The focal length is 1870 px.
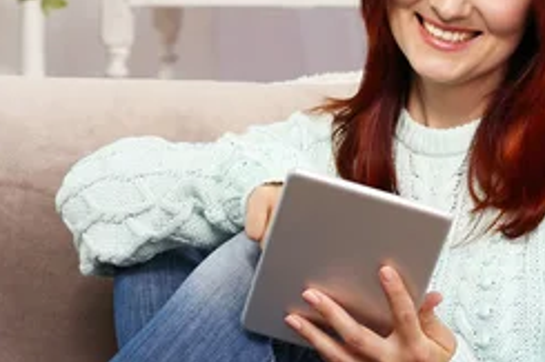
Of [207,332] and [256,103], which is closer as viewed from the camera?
[207,332]

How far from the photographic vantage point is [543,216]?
171 centimetres

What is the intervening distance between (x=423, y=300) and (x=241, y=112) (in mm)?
539

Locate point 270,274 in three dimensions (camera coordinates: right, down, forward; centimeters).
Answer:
(0, 8, 155)

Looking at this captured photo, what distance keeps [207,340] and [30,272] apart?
434 millimetres

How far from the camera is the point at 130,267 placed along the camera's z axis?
71.1 inches

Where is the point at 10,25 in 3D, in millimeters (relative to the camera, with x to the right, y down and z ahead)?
(-594, -353, 4262)

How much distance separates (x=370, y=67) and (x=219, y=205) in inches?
9.0

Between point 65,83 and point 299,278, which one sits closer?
point 299,278

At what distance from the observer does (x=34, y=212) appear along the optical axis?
78.7 inches

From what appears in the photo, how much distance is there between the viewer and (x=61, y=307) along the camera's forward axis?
6.56 ft

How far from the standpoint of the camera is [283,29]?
4.34 meters

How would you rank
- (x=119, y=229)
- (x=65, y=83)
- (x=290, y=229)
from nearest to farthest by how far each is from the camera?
1. (x=290, y=229)
2. (x=119, y=229)
3. (x=65, y=83)

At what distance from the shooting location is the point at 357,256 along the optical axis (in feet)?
4.93

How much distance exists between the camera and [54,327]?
6.57 feet

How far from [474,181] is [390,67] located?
0.17 m

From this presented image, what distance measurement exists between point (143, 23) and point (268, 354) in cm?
281

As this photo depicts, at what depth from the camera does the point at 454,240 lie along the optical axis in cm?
177

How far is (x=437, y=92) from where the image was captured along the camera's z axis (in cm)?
184

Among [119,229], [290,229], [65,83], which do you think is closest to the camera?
[290,229]

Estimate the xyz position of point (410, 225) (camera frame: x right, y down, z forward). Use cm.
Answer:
(11, 3, 146)

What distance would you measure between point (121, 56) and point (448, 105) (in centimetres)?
195

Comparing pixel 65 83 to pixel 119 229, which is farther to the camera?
pixel 65 83
